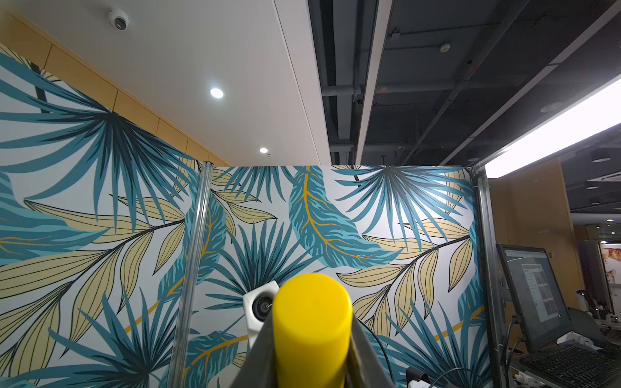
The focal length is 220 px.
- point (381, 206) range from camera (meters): 0.78
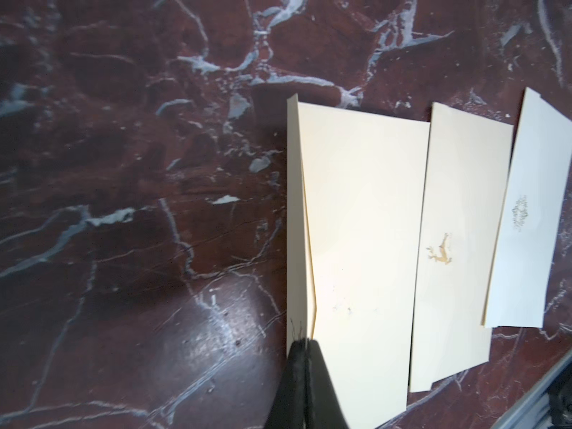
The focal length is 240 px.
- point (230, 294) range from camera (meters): 0.14
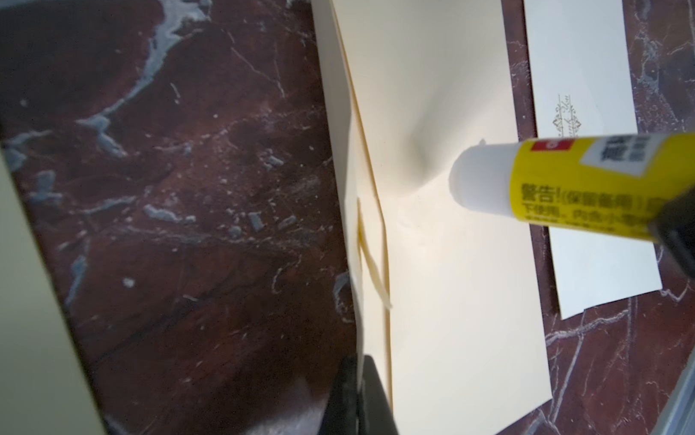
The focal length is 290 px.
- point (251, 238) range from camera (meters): 0.11
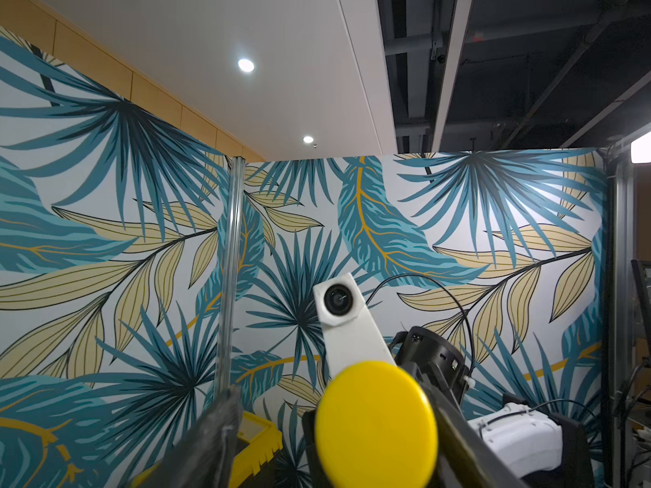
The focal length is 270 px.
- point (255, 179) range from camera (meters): 0.93
